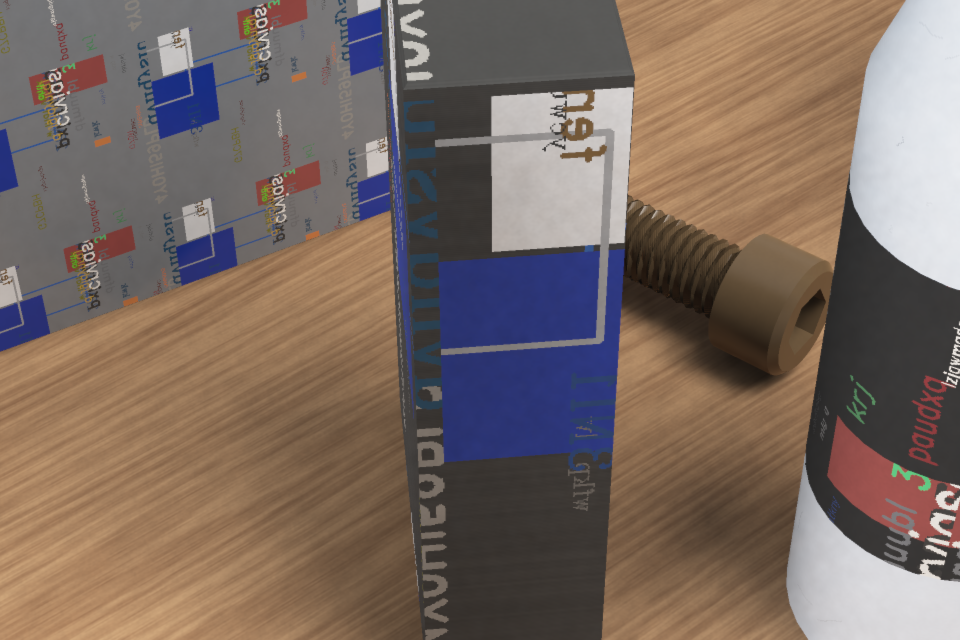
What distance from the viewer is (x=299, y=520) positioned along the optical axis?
45.4 cm

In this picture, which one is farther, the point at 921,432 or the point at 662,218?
the point at 662,218

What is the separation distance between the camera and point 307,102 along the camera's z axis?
1.625 ft

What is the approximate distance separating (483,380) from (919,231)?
0.268 ft

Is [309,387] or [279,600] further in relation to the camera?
[309,387]

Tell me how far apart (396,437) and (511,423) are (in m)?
0.11

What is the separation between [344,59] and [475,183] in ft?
0.58

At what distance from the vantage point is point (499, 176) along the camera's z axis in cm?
32.3

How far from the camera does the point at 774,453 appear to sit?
46.8 centimetres

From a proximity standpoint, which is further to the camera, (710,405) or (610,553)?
(710,405)

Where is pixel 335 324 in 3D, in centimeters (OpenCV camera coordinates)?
(-3.7, 0.1, 50.2)

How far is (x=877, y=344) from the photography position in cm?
36.1

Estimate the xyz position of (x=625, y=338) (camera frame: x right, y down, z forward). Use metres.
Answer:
(0.037, 0.005, 0.497)

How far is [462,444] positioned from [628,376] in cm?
12.8

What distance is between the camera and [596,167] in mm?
324

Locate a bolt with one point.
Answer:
(733, 286)

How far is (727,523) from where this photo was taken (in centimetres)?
45.2

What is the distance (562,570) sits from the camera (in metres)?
0.40
